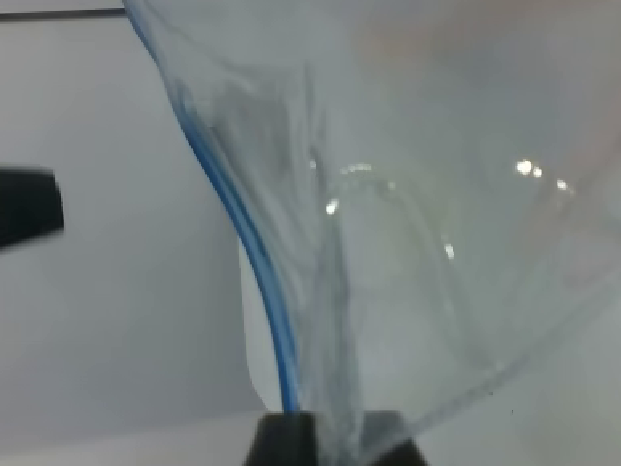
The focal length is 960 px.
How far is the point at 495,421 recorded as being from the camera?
0.429 m

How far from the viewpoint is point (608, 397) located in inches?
13.65

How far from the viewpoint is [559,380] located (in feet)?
1.233

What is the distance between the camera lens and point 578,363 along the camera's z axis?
363mm
